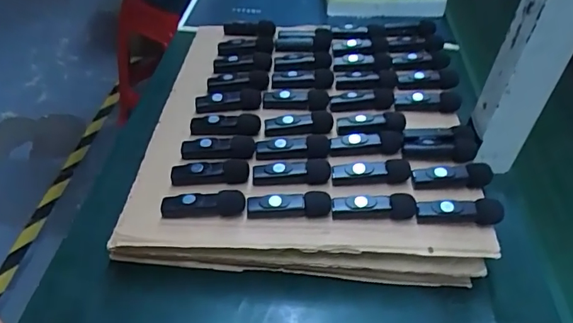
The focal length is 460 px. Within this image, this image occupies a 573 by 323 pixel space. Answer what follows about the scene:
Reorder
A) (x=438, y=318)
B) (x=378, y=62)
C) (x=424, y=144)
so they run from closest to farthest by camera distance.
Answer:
1. (x=438, y=318)
2. (x=424, y=144)
3. (x=378, y=62)

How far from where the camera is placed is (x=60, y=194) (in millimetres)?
1399

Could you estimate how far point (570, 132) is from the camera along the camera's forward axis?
567 mm

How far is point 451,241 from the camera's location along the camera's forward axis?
34.9 centimetres

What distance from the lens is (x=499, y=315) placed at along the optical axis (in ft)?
1.142

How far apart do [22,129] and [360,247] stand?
1561mm

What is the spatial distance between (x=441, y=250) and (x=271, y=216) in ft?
0.432

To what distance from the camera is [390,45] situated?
1.741 ft

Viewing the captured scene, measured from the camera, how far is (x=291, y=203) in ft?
1.166

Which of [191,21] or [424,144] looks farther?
[191,21]

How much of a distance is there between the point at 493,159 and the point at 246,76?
260 millimetres

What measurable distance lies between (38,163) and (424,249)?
1.370 metres

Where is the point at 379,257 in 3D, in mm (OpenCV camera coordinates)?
(71, 73, 351)

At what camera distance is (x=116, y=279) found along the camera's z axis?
37.6cm

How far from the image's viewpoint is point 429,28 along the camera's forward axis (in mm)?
561

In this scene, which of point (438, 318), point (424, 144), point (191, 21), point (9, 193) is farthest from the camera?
point (9, 193)

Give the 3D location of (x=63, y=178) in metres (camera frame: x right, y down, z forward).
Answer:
(-0.694, 0.052, 1.431)

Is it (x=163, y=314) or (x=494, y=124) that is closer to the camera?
(x=163, y=314)

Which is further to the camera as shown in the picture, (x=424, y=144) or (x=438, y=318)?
(x=424, y=144)

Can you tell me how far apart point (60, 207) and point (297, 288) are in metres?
1.246

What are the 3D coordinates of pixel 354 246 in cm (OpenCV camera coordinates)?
(5.2, 6.4, 34.7)

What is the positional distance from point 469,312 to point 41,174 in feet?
4.468

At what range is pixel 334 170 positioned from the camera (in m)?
0.384
